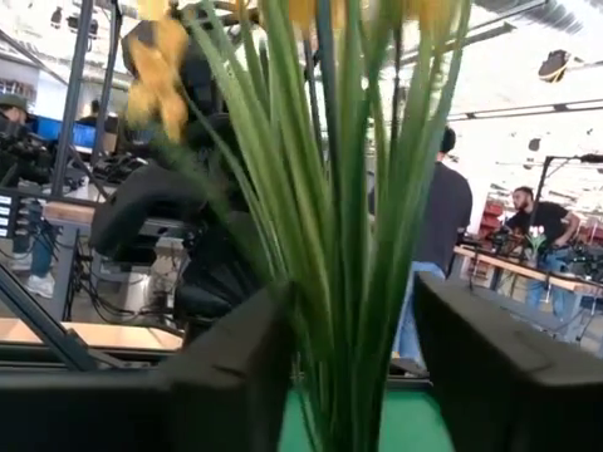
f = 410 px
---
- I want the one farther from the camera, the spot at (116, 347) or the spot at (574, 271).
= spot at (574, 271)
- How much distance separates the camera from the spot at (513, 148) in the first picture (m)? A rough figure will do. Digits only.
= 3.5
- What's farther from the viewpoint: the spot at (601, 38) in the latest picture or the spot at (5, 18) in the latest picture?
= spot at (5, 18) in the latest picture
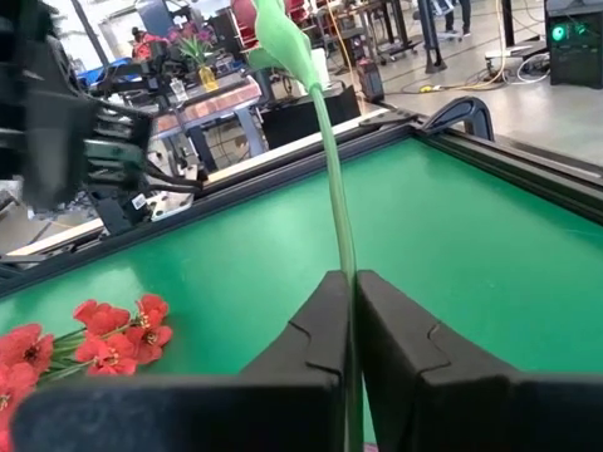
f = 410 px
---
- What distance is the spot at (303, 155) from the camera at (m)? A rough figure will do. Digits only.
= 0.5
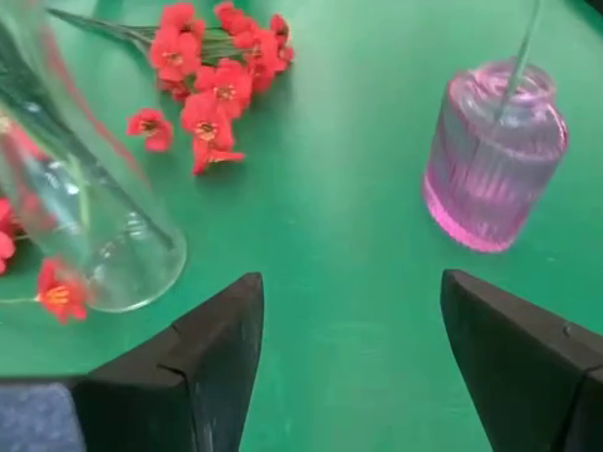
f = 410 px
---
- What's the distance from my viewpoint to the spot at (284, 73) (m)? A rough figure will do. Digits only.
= 0.3
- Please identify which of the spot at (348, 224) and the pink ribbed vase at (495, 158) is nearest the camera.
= pink ribbed vase at (495, 158)
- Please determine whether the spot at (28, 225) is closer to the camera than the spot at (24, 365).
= Yep.
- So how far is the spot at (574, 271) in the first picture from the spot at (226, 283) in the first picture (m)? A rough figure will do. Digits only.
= 3.2
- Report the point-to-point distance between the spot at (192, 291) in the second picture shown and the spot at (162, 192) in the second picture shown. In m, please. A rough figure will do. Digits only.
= 0.2
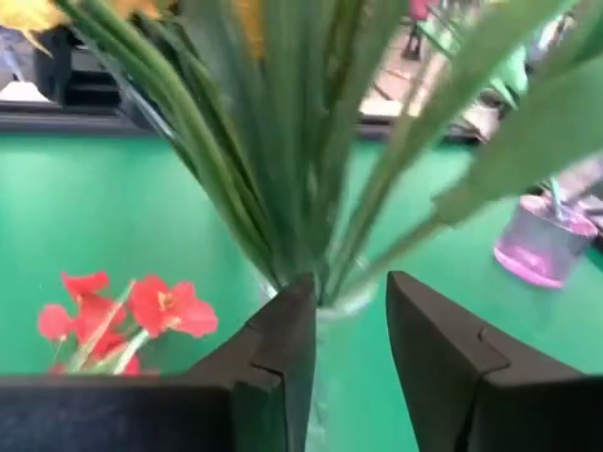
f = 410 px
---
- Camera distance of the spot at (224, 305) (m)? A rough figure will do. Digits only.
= 0.3
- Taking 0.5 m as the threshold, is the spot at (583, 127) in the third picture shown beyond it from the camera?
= Nope.
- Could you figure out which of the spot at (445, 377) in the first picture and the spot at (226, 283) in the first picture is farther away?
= spot at (226, 283) in the first picture
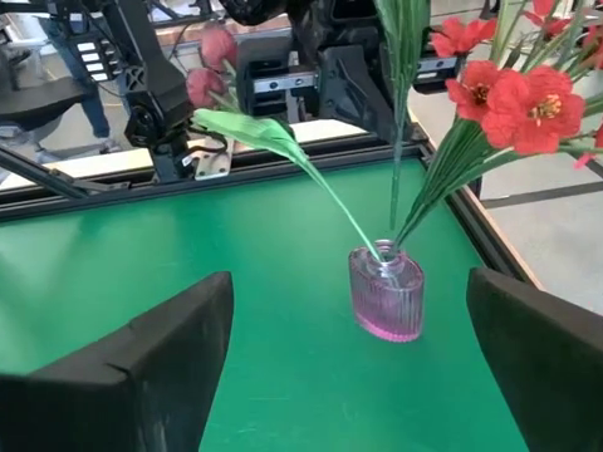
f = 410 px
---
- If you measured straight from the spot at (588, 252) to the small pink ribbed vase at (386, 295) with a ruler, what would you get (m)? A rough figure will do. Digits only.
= 1.6
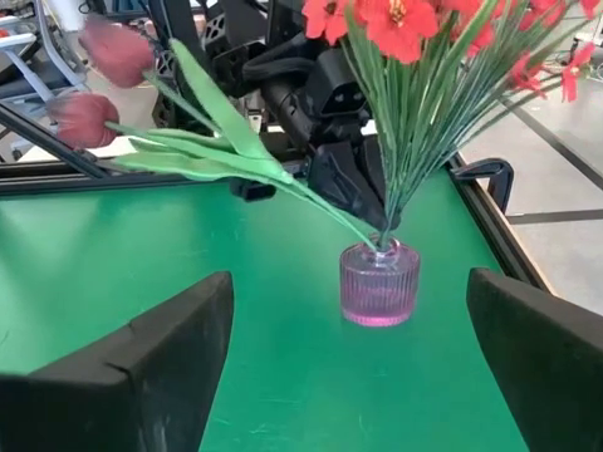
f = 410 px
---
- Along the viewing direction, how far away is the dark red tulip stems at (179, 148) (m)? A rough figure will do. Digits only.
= 0.3
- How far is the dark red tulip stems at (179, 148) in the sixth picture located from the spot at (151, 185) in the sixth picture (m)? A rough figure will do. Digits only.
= 0.3
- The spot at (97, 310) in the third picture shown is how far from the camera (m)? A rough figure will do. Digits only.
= 0.2
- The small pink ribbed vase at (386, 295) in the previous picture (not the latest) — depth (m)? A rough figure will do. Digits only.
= 0.3
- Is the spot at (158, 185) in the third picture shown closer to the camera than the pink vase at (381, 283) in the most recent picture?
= Yep.
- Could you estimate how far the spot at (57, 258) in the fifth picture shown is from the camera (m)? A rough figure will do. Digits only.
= 0.5
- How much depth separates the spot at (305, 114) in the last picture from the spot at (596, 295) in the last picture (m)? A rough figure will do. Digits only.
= 1.1
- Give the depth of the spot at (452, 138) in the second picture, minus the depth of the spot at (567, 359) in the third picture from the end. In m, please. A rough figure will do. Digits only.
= 0.1
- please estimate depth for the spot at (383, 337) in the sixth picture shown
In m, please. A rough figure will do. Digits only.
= 0.4
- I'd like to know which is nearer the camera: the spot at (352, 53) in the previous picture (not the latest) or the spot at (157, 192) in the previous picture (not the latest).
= spot at (352, 53) in the previous picture (not the latest)
